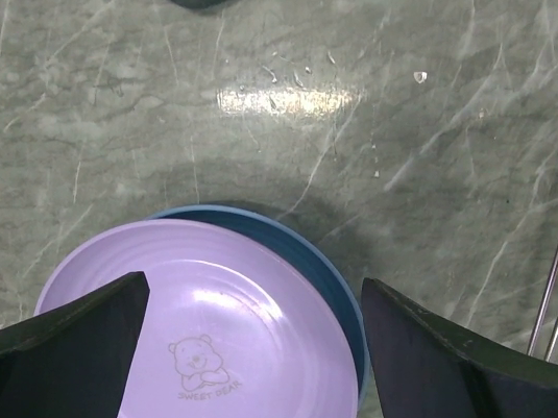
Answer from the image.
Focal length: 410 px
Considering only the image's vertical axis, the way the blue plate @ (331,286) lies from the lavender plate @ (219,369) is up.
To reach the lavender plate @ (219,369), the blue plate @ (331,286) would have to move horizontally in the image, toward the left.
